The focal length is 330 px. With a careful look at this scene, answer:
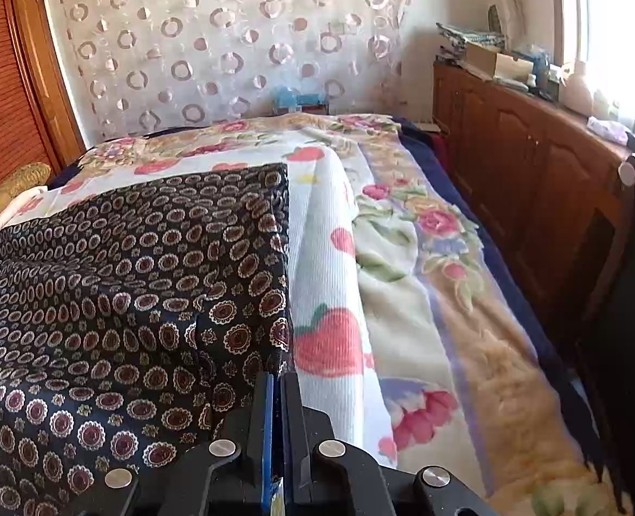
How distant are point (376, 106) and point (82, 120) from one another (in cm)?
209.5

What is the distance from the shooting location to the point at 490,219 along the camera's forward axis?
1.50 metres

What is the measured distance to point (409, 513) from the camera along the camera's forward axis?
0.06 metres

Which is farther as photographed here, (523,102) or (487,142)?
(487,142)

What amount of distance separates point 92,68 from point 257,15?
3.864 ft

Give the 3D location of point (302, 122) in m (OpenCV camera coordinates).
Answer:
(-0.053, -0.620, 1.479)

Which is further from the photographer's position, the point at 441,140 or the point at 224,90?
the point at 224,90

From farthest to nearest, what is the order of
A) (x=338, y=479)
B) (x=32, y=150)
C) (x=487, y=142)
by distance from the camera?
(x=487, y=142) → (x=32, y=150) → (x=338, y=479)

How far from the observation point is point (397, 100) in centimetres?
204.0

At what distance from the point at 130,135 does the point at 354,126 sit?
1669mm

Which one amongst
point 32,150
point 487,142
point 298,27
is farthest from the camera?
point 298,27

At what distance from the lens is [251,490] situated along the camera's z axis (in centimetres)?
6.0

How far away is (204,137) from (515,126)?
1.36 meters

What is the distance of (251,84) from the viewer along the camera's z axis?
198.2cm

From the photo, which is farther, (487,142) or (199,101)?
(199,101)

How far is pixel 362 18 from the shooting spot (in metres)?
1.70

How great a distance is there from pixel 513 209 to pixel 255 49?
1698mm

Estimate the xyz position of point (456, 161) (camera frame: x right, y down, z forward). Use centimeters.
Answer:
(80.7, -57.0, 182.4)

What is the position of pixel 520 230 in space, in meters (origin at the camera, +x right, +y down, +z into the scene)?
(0.859, -0.140, 1.264)

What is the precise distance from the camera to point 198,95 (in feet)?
6.53

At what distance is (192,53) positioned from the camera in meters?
1.80

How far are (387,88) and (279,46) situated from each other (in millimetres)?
719

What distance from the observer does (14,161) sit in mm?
957
